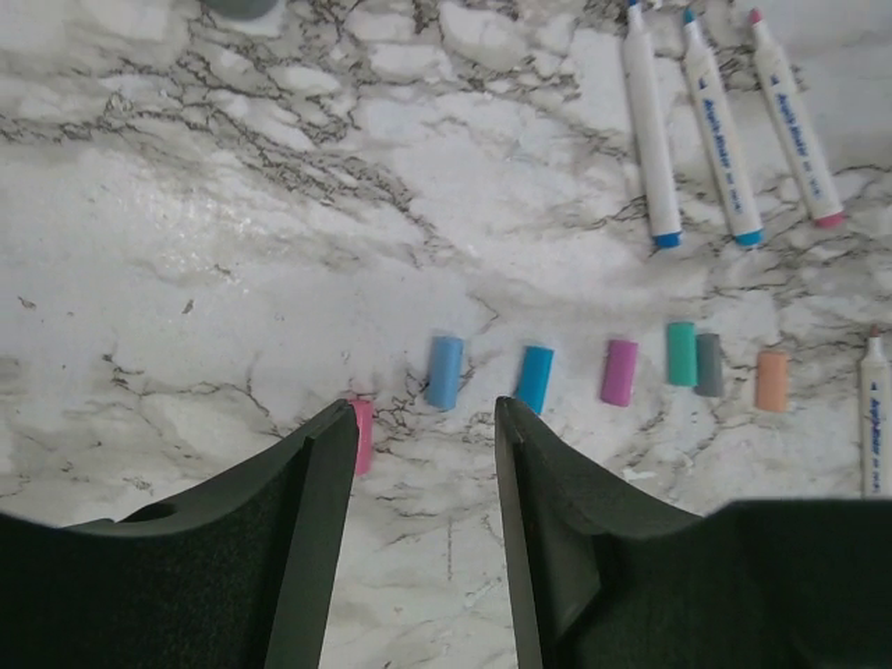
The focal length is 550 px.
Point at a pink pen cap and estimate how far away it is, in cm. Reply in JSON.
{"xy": [620, 349], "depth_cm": 25.6}
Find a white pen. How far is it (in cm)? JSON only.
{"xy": [707, 91], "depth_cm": 24.7}
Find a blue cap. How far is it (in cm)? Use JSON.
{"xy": [443, 377], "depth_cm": 23.5}
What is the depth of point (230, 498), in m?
0.080
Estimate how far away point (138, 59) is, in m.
0.199
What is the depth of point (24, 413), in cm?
20.6
